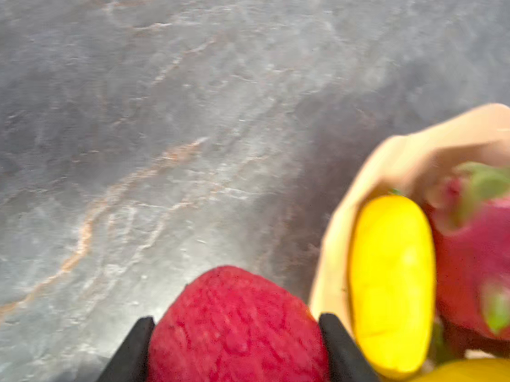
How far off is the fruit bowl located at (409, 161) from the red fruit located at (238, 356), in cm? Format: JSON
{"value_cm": 19.6}
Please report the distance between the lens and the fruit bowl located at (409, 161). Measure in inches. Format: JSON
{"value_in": 8.5}
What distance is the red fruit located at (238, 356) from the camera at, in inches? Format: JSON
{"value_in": 2.8}
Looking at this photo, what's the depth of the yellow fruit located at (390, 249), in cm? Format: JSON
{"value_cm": 18.8}
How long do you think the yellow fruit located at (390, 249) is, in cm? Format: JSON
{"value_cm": 11.4}
